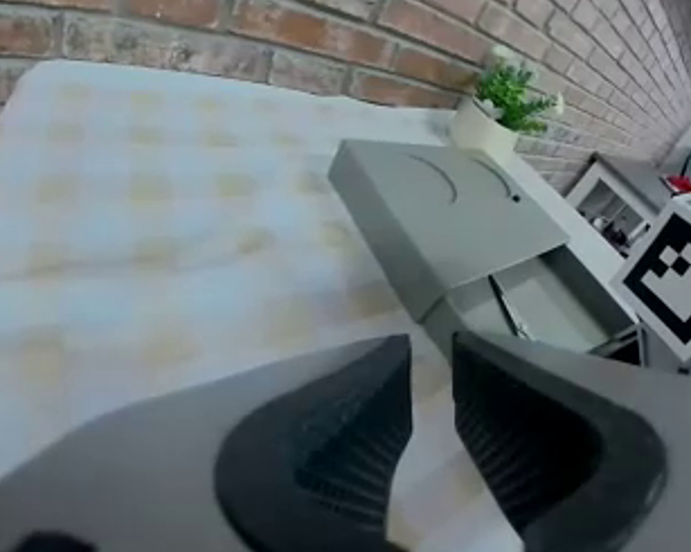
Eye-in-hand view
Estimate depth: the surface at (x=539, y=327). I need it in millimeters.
It's roughly 309 mm from the lens.
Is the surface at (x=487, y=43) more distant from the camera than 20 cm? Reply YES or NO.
YES
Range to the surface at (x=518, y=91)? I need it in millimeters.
Close to 441 mm.
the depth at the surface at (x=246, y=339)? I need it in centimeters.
Looks like 22.4 cm.
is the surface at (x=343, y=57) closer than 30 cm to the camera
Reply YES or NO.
NO
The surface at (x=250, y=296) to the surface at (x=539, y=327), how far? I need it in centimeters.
About 26.3 cm, straight-line.
